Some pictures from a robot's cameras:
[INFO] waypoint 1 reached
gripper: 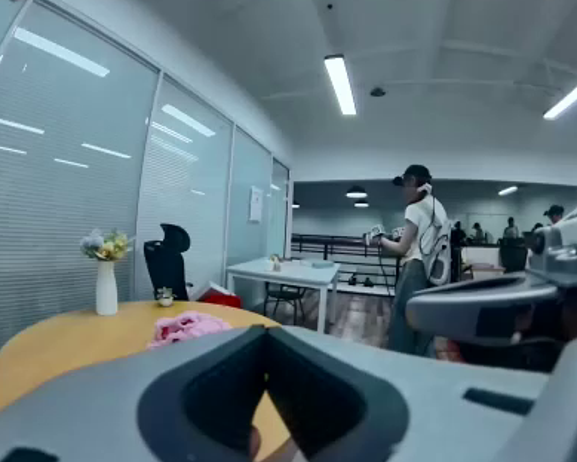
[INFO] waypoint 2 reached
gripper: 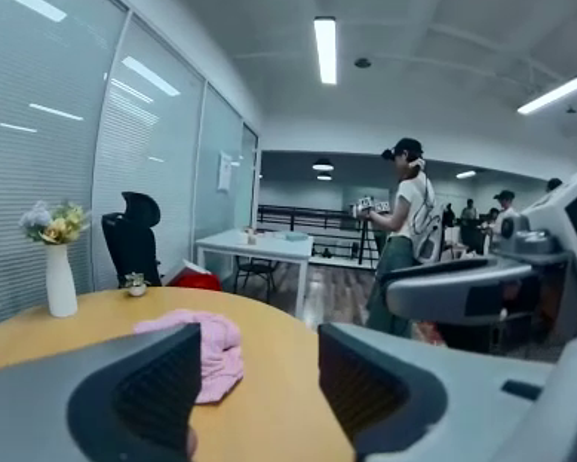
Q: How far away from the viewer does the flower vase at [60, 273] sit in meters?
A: 0.48
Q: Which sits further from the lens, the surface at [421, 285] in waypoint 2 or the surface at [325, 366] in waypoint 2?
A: surface at [421, 285] in waypoint 2
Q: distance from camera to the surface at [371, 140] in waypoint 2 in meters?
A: 3.63
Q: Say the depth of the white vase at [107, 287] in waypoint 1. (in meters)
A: 0.75
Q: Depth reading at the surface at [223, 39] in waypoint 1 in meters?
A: 2.00
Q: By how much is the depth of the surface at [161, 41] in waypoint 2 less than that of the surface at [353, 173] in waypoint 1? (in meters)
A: 2.73
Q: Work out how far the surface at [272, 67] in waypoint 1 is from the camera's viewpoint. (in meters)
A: 2.75
